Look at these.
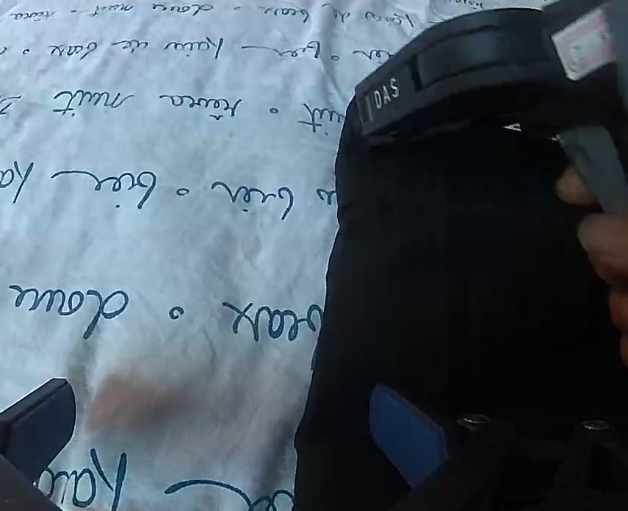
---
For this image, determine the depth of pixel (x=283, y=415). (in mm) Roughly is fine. 159
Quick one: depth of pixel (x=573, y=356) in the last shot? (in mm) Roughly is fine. 157
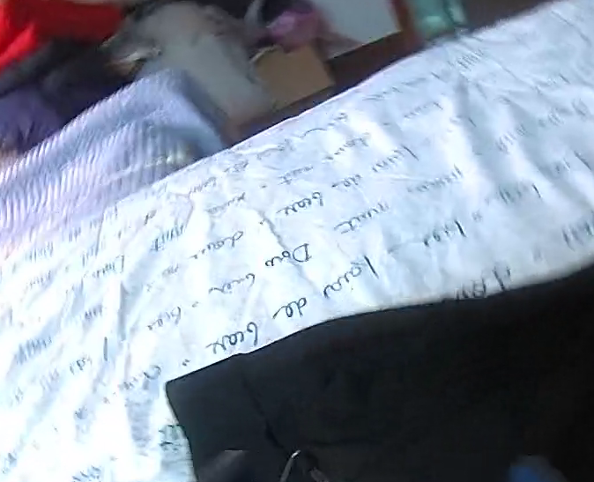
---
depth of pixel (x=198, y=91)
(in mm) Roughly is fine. 1120
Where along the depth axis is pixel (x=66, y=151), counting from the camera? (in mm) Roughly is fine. 1062
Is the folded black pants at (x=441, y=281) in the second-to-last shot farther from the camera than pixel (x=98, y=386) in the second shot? no
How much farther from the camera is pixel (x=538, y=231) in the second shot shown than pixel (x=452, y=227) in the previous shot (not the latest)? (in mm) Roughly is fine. 162
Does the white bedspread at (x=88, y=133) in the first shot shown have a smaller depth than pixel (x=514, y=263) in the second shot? yes
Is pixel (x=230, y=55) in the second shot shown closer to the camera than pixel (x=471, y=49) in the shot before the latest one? no
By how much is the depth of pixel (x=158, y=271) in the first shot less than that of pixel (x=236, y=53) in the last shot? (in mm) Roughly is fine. 1857
